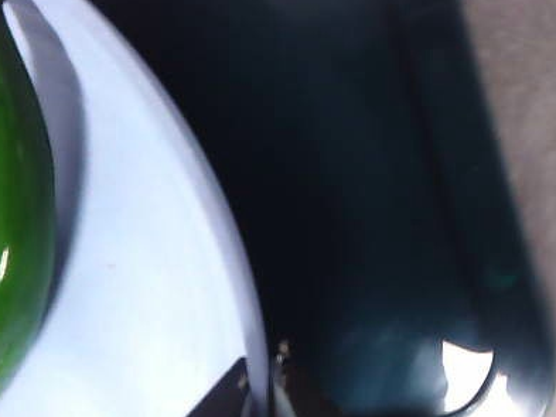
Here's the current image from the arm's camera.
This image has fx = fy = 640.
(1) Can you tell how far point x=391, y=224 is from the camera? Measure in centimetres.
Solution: 14.7 centimetres
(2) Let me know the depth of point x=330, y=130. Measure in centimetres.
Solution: 15.1 centimetres
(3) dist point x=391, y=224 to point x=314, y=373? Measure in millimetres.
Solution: 44 millimetres
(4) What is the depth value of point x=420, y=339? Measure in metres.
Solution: 0.148 metres
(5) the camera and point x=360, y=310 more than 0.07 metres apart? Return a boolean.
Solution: True
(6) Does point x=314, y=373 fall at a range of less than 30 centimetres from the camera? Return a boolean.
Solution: True
